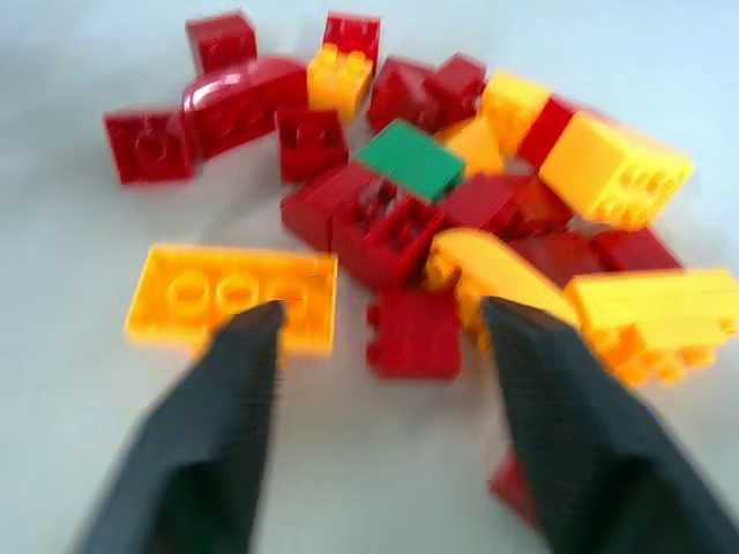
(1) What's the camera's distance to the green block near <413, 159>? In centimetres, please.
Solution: 17.3 cm.
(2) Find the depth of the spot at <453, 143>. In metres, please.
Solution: 0.190 m.
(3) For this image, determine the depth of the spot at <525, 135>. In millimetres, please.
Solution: 203 mm.
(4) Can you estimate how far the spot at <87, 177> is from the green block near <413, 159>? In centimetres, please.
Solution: 14.1 cm.
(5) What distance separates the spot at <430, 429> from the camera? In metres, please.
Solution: 0.140 m.
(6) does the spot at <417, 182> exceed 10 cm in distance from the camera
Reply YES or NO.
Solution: YES.
